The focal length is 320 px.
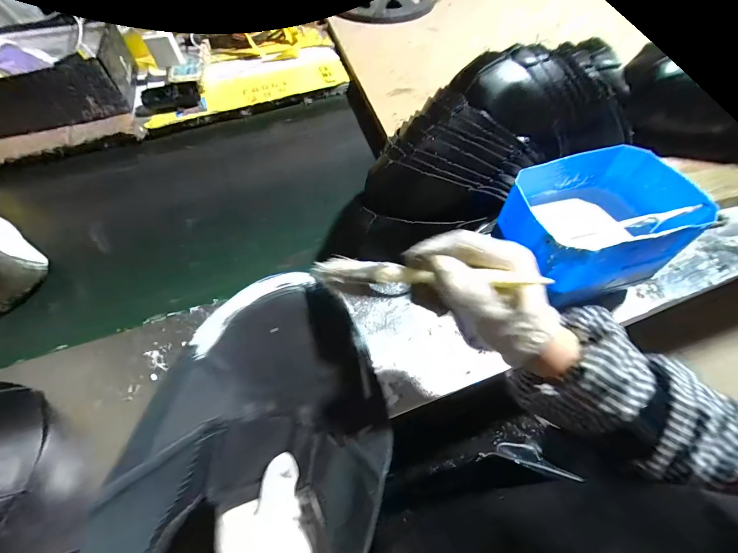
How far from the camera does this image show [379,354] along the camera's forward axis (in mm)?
394

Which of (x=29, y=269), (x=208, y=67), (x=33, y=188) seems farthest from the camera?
(x=208, y=67)

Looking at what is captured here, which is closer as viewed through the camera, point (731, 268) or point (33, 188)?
point (731, 268)

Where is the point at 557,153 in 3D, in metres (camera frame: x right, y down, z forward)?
(0.246, -0.160, 0.414)

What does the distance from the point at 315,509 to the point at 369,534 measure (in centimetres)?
7.4

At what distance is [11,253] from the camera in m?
0.440

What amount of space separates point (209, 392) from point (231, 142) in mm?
618

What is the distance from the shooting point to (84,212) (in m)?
0.638

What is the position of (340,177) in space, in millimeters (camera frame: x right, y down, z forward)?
(-67, -232, 743)

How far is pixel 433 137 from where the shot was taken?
376 mm

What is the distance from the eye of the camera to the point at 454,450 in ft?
1.566

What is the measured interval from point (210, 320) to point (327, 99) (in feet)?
2.074

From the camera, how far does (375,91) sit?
0.656m

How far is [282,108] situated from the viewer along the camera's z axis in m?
0.696

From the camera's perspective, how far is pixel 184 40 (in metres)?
0.725

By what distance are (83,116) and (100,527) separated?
76.4 cm

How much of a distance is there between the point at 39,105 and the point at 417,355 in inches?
32.37

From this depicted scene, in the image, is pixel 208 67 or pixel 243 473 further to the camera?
pixel 208 67

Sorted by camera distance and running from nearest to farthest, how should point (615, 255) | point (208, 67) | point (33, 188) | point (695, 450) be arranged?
point (695, 450)
point (615, 255)
point (33, 188)
point (208, 67)

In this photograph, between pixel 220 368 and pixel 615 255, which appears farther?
pixel 615 255

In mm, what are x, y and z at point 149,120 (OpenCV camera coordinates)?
(-448, -319, 647)

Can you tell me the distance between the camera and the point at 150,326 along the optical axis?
16.36 inches

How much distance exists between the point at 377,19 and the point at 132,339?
2.999ft
